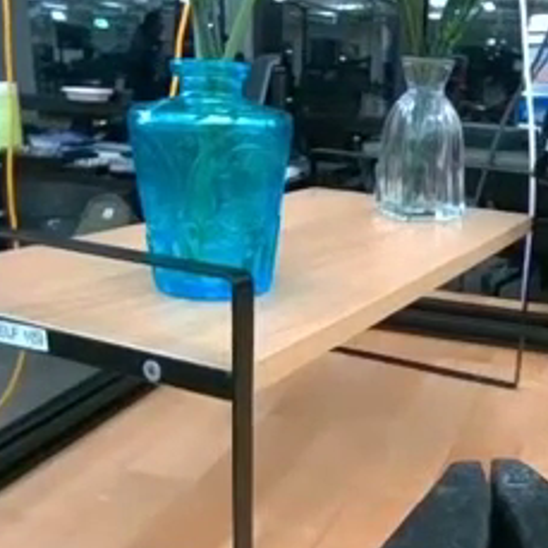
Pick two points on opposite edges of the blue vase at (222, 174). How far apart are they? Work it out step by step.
Actual size ≈ 6.2 cm
Edges: (135, 163), (283, 182)
Size in the image = sqrt((283 - 135)^2 + (182 - 163)^2) = 149 px
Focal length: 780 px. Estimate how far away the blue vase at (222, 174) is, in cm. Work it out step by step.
Depth = focal length * actual size / size in the image = 780 * 6.2 / 149 = 32.5 cm
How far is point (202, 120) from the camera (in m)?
0.31
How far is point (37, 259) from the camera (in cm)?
39.2
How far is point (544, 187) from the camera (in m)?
0.60
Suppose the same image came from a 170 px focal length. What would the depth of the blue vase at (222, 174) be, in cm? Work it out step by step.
Depth = focal length * actual size / size in the image = 170 * 6.2 / 149 = 7.1 cm
